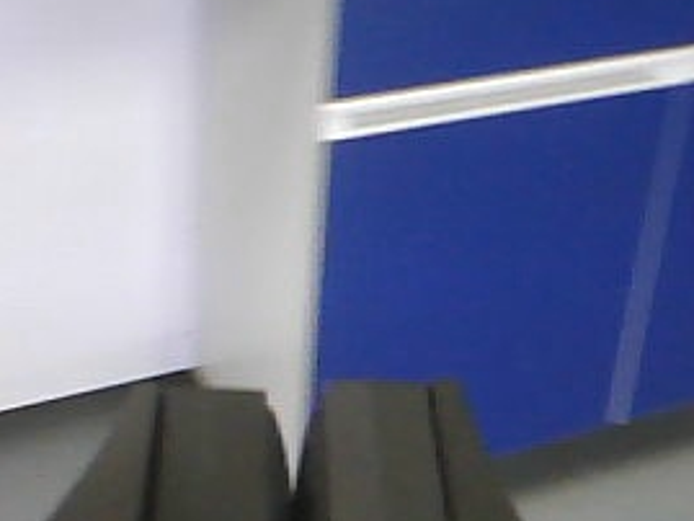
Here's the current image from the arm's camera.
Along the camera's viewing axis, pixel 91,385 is 5.1 feet out.
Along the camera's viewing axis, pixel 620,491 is 4.9 feet out.
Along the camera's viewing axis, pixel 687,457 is 5.1 feet out.
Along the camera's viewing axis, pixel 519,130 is 3.9 feet out.
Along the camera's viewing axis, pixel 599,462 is 5.1 feet out.
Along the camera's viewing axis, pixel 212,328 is 4.8 feet out.
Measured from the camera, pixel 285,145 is 3.8 feet away.
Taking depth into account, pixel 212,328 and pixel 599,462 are 1.6 feet apart.
